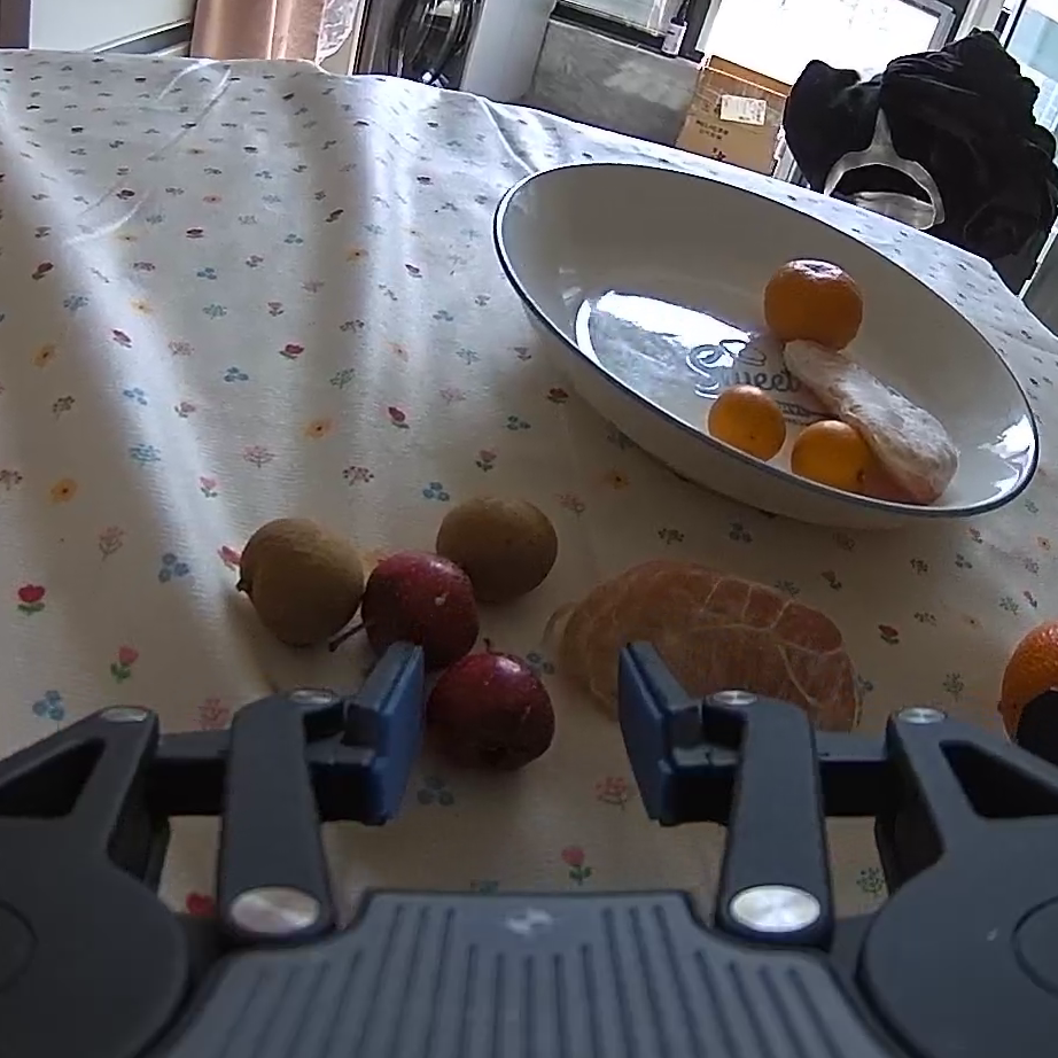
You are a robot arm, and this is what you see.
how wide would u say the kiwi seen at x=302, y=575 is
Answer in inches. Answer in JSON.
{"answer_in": 1}
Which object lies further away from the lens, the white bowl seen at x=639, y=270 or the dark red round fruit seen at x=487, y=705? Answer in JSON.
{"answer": "white bowl"}
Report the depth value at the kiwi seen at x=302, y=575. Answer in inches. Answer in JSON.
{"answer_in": 7}
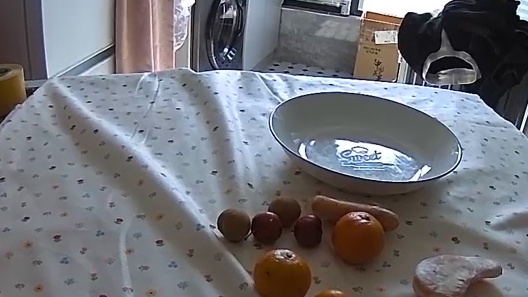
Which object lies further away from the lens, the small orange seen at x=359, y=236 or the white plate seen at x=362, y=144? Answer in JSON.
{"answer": "white plate"}
